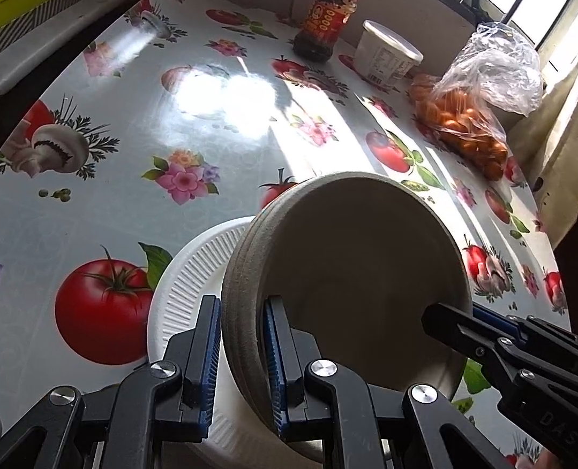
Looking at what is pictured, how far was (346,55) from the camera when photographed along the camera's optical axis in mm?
556

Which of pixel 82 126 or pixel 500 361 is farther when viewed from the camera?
pixel 82 126

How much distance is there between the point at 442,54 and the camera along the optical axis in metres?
0.630

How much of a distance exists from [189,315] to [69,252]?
0.091 meters

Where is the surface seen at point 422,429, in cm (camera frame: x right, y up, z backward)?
(3.2, -4.3, -6.1)

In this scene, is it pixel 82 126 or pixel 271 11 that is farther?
pixel 271 11

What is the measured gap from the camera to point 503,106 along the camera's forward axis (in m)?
0.432

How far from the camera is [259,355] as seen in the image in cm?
10.2

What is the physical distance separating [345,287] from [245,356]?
0.313 ft

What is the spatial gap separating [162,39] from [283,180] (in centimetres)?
26.3

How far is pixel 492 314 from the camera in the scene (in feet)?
0.526

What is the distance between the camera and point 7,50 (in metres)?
0.242

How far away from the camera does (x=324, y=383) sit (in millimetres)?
77

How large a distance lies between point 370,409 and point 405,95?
2.002 feet

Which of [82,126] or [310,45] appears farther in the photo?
[310,45]

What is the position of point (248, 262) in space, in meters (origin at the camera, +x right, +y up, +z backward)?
(-0.014, -0.010, -0.115)

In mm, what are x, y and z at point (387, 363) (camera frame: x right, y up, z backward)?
(57, -72, -169)

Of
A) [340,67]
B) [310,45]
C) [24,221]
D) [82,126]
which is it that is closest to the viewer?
[24,221]

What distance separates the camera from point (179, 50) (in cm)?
34.7

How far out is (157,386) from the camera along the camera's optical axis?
0.070 meters

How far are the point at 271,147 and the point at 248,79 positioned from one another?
121 mm

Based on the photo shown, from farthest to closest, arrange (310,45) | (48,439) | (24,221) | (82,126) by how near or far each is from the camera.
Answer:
1. (310,45)
2. (82,126)
3. (24,221)
4. (48,439)

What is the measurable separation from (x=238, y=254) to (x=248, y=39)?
43.8cm
